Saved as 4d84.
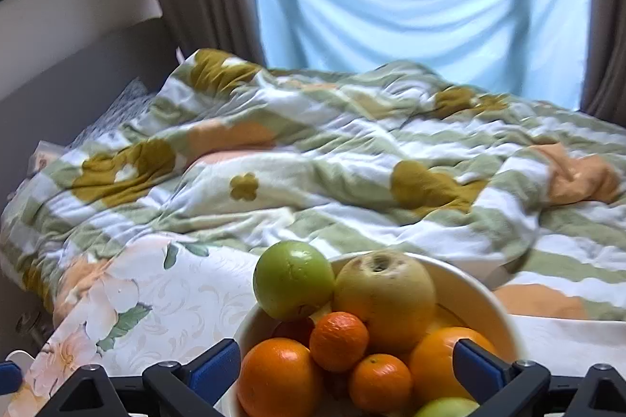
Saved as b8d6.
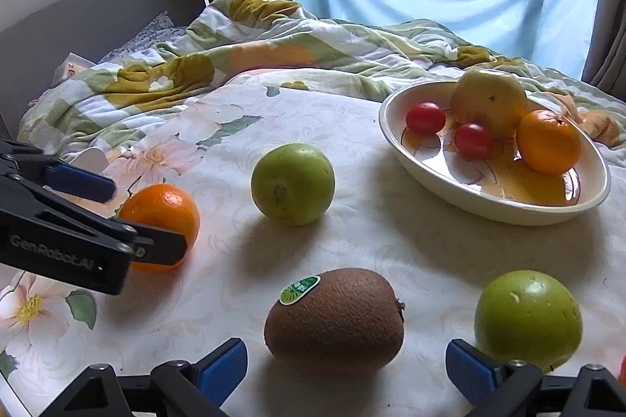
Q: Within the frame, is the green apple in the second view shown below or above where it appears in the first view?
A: Above.
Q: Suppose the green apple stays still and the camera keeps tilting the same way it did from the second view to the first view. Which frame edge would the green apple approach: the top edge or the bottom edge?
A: The bottom edge.
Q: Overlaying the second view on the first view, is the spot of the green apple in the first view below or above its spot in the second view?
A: Below.
